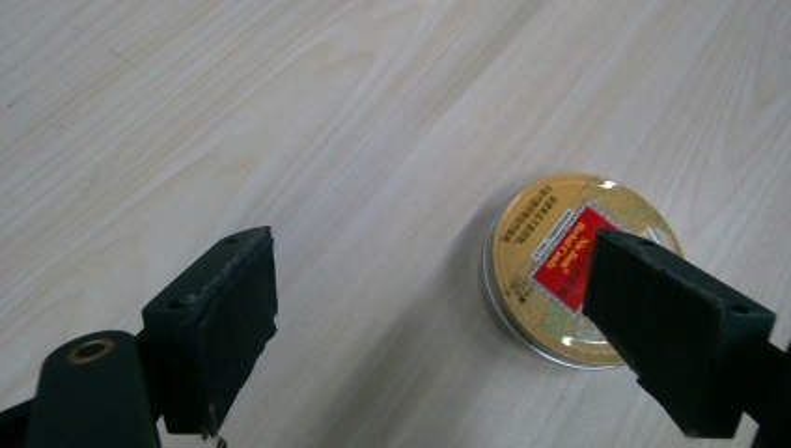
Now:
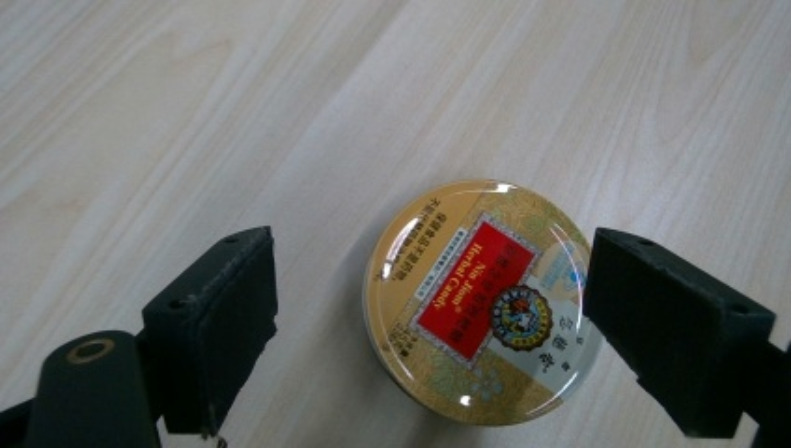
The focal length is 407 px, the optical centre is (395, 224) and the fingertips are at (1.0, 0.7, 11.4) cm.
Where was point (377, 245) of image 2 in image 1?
[502, 215]
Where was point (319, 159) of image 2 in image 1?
[442, 151]
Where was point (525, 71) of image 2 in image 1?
[612, 99]
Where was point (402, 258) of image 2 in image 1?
[521, 227]
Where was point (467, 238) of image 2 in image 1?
[573, 217]
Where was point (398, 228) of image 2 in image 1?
[519, 204]
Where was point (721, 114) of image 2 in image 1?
[782, 150]
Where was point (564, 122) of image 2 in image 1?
[645, 142]
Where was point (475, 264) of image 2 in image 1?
[580, 239]
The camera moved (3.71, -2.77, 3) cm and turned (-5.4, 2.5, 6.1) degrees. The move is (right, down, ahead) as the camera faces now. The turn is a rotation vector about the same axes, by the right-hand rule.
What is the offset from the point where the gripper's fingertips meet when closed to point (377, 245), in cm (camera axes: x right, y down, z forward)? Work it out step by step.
Match in image 1: (502, 215)
Lens distortion: small
Without the rotation = (502, 215) rotated by (5.4, -2.5, -6.1) degrees = (480, 166)
Disparity in x = 480 - 377 = 103 px
Pixels from centre = 480 - 395 = 85 px
Depth = (focal length × move right - pixels from centre × move ahead) / disparity = (407 × 3.71 - 85 × 3) / 103 = (1509.97 - 255) / 103 = 1254.97 / 103 = 12.2 cm
Right of the camera = (x - centre x) × depth / focal length = (377 - 395) × 12.2 / 407 = -0.5 cm
Down from the camera = (y - centre y) × depth / focal length = (245 - 224) × 12.2 / 407 = 0.6 cm
From the fingertips = (right, down, depth) - fingertips = (-0.5, 0.6, 12.2) - (1.0, 0.7, 11.4) = (-1.5, -0.1, 0.8) cm
Between the fingers? maybe
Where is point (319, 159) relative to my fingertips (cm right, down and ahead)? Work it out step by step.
Match in image 1: (442, 151)
Lens distortion: small
Without the rotation = (442, 151) rotated by (5.4, -2.5, -6.1) degrees = (415, 107)
Disparity in x = 415 - 319 = 96 px
Pixels from centre = 415 - 395 = 20 px
Depth = (focal length × move right - pixels from centre × move ahead) / disparity = (407 × 3.71 - 20 × 3) / 96 = (1509.97 - 60) / 96 = 1449.97 / 96 = 15.1 cm
Right of the camera = (x - centre x) × depth / focal length = (319 - 395) × 15.1 / 407 = -2.8 cm
Down from the camera = (y - centre y) × depth / focal length = (159 - 224) × 15.1 / 407 = -2.4 cm
From the fingertips = (right, down, depth) - fingertips = (-2.8, -2.4, 15.1) - (1.0, 0.7, 11.4) = (-3.8, -3.1, 3.7) cm
Between the fingers? no
